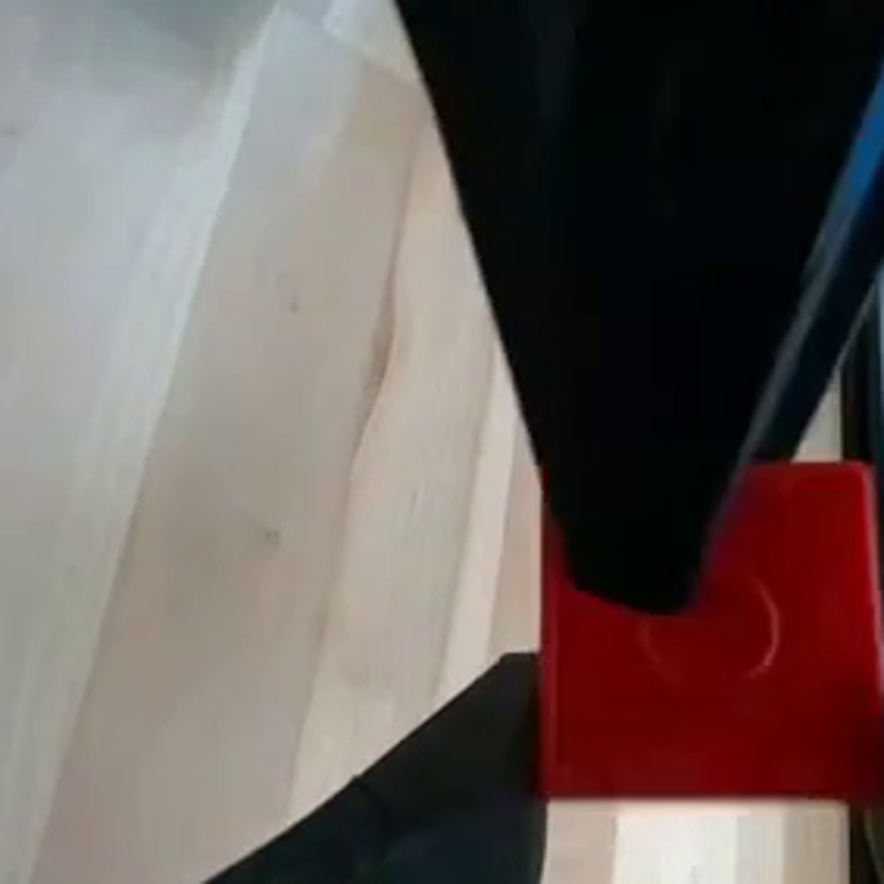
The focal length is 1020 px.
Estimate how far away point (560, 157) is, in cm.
7.5
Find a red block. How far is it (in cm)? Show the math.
Position in the image: (713, 701)
Endpoints: (545, 632), (882, 632)
Size in the image = 882 - 545 = 337 px
Real size: about 3.2 cm
Distance = focal length * real size / size in the image = 1020 * 3.2 / 337 = 9.7 cm
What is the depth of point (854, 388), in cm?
40.9
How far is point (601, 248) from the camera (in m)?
0.078
